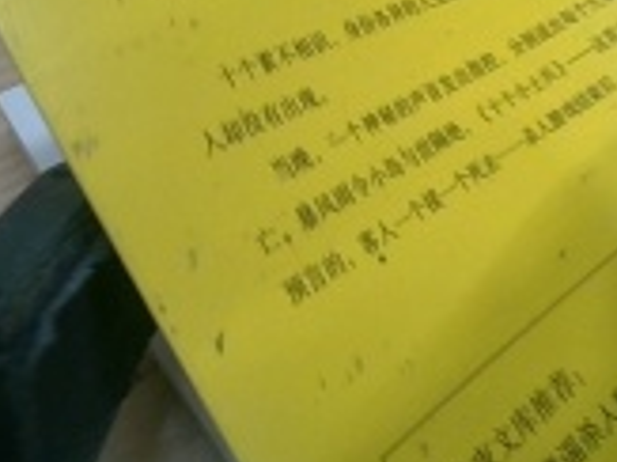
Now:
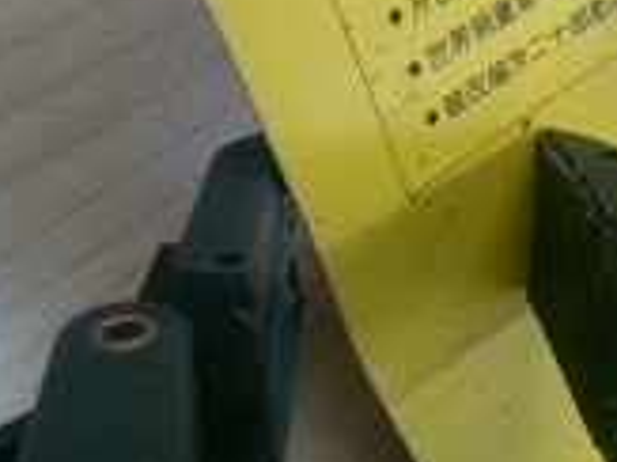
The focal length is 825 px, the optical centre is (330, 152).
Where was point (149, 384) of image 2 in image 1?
on the gripper
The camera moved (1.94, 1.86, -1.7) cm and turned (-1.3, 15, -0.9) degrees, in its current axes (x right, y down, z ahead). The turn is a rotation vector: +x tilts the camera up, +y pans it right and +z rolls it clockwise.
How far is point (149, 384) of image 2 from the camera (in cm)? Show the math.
Same point in image 1: it moves with the camera, so can't triangulate
Depth by eye: about 6.2 cm
